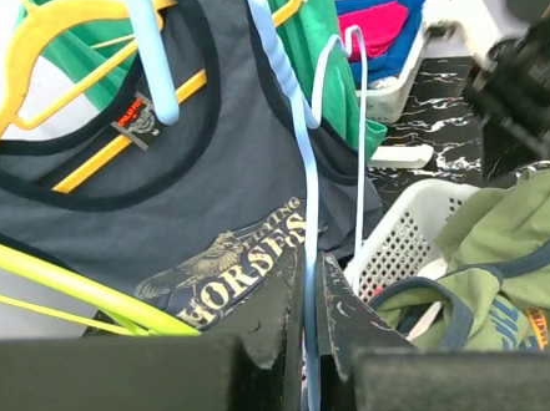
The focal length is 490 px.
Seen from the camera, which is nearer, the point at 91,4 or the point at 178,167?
the point at 91,4

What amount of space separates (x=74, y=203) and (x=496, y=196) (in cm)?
43.5

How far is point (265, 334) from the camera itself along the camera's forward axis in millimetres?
84

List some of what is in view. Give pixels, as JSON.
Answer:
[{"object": "hanger wire", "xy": [308, 197]}]

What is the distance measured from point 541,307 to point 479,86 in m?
0.211

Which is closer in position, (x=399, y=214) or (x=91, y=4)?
(x=91, y=4)

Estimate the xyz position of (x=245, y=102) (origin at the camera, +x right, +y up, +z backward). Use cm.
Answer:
(-3.0, 10.6, -50.7)

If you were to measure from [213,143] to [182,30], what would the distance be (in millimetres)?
119

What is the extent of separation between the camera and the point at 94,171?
485mm

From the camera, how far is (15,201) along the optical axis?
0.454m

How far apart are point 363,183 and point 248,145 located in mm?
156

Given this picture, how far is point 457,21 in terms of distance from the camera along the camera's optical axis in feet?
1.326

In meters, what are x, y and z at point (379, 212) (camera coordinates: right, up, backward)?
(0.145, -0.009, -0.664)

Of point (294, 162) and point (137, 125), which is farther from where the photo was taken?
point (294, 162)

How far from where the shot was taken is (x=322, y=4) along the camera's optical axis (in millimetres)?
488

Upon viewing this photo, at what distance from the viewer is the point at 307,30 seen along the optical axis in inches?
19.93

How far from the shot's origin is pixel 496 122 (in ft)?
1.369

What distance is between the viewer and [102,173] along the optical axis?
1.609 ft
